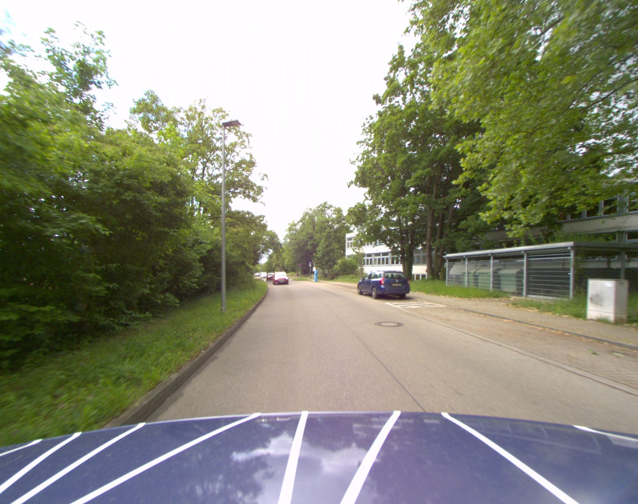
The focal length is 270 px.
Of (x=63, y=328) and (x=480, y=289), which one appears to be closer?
(x=63, y=328)

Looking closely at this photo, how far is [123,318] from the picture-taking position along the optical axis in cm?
686

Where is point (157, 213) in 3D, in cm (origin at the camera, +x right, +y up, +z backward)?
(-395, 92, -654)

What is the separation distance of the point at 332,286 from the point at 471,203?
14477mm

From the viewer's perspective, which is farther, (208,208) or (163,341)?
(208,208)

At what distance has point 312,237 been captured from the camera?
74.8m

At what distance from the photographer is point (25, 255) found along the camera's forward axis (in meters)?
3.48

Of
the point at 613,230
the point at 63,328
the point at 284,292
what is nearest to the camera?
the point at 63,328

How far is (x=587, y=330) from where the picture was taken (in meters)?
7.09

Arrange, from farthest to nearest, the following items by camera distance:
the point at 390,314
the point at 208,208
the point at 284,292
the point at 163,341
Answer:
1. the point at 284,292
2. the point at 390,314
3. the point at 208,208
4. the point at 163,341

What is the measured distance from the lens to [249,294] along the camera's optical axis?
15101mm

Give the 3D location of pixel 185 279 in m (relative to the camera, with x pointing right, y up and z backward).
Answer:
(-5.47, -1.13, -10.81)

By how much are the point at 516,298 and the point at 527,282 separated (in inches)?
39.9

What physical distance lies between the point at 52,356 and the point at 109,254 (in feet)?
6.91

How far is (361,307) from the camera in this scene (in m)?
12.5

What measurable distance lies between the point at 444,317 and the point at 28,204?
10327mm

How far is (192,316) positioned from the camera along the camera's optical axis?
28.7ft

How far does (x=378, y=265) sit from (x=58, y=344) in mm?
49745

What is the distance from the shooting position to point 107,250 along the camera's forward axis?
5.60 m

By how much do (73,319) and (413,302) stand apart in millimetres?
12996

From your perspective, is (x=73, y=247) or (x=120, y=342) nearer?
(x=73, y=247)

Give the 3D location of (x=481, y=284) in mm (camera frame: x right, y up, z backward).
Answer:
(9492, -1940, -16406)

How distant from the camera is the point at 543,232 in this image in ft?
79.9
